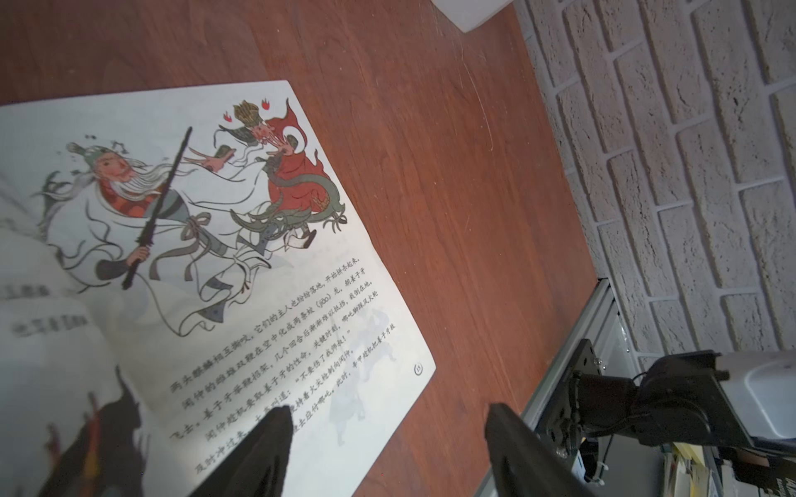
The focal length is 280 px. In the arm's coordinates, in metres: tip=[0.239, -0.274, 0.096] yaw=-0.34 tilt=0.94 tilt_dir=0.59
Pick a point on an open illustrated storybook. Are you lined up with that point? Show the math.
Open illustrated storybook: pixel (258, 266)
Spot straight below the gripper: (299, 373)
Error right in the image ≈ -0.028 m
Error up in the image ≈ 0.056 m
Image right, in the arm's axes = (cos(yaw), sin(yaw)) = (cos(-0.34), sin(-0.34)) = (0.943, -0.333)
Image up, in the arm's axes = (-sin(yaw), cos(yaw)) = (0.333, 0.943)
Move = error right × image right + error up × image up = -0.028 × (0.943, -0.333) + 0.056 × (0.333, 0.943) = (-0.008, 0.062) m
Target = tip + move = (0.239, -0.274) + (-0.008, 0.062) = (0.231, -0.212) m
Distance to move = √((-0.008)² + 0.062²) = 0.063 m
Lined up (within 0.02 m)? 0.063 ≥ 0.02, so no
